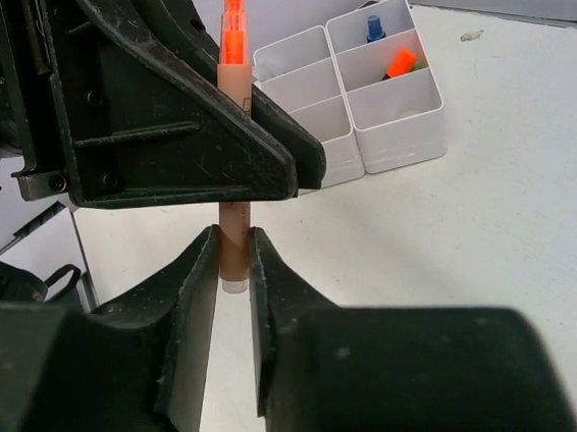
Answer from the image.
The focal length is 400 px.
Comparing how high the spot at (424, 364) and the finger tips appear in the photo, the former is lower.
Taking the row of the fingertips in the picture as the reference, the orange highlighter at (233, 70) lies above it.
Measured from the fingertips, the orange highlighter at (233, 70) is 6.1 cm away.
